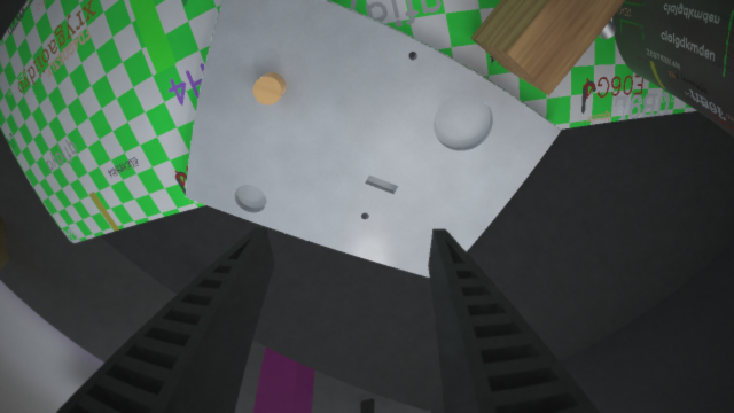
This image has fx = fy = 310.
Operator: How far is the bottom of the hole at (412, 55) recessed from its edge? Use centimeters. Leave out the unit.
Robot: 0.6
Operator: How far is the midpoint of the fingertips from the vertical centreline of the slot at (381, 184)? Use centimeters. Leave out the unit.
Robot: 2.8
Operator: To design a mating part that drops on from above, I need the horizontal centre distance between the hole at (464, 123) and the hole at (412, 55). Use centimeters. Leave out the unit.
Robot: 4.4
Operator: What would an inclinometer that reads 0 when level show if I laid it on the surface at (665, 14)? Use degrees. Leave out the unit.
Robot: 88
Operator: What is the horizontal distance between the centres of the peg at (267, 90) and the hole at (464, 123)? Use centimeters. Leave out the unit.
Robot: 9.8
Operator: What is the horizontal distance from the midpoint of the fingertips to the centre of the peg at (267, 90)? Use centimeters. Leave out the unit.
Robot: 5.2
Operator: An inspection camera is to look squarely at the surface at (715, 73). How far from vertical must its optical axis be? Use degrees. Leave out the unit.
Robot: 88
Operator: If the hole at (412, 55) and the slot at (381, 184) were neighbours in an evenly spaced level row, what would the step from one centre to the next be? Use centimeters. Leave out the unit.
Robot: 7.3
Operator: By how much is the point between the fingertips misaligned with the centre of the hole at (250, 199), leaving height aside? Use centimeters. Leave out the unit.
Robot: 7.2
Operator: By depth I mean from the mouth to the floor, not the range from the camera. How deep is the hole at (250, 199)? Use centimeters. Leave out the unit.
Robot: 0.5
